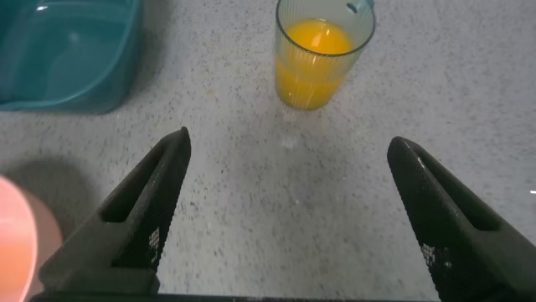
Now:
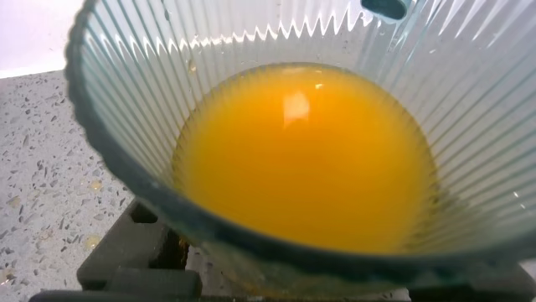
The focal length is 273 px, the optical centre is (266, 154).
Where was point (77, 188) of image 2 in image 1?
[228, 45]
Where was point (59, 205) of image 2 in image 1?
[222, 50]
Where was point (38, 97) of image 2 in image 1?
out of view
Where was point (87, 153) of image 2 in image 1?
[232, 31]
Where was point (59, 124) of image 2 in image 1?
[219, 14]
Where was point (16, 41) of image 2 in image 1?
out of view
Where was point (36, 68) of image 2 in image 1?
out of view
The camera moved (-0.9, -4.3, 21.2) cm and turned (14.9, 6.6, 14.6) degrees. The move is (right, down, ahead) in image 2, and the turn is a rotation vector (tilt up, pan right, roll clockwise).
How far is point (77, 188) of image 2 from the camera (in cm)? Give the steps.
Same point in image 1: (228, 45)
Lens distortion: small
Corrected for the turn = (228, 45) rotated by (-14.9, -6.6, -14.6) degrees = (182, 135)
Parallax in x = 182 - 77 = 105 px
Pixels from centre = 182 - 266 = -84 px
Depth = (focal length * move right - pixels from centre * move ahead) / parallax = (273 * (-0.9) - (-84) * 21.2) / 105 = (-245.7 - (-1780.8)) / 105 = 1535.1 / 105 = 14.6 cm
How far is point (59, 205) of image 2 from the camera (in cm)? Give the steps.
Same point in image 1: (222, 50)
Lens distortion: small
Corrected for the turn = (222, 50) rotated by (-14.9, -6.6, -14.6) degrees = (177, 141)
Parallax in x = 177 - 59 = 118 px
Pixels from centre = 177 - 266 = -89 px
Depth = (focal length * move right - pixels from centre * move ahead) / parallax = (273 * (-0.9) - (-89) * 21.2) / 118 = (-245.7 - (-1886.8)) / 118 = 1641.1 / 118 = 13.9 cm
